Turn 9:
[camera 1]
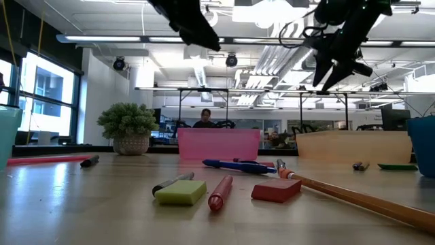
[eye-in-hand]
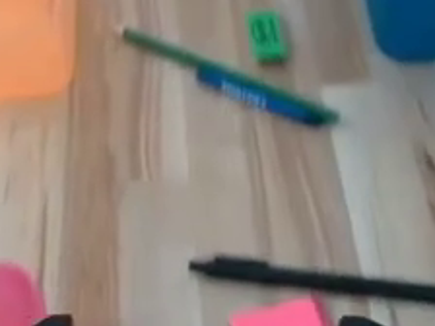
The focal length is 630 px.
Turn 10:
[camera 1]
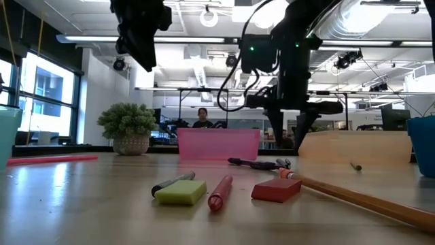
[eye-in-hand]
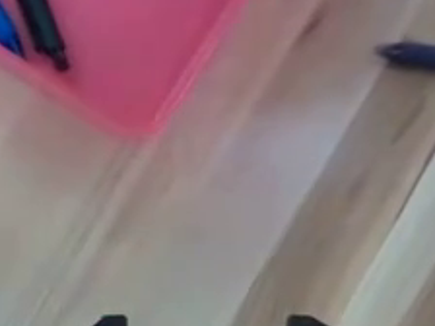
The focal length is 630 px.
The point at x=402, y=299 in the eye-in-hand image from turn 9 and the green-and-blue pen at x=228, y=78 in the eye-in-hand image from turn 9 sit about 18 cm from each other.
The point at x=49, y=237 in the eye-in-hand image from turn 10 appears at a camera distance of 29 cm.
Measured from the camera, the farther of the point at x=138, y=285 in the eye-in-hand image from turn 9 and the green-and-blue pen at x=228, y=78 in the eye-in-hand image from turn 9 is the green-and-blue pen at x=228, y=78 in the eye-in-hand image from turn 9.
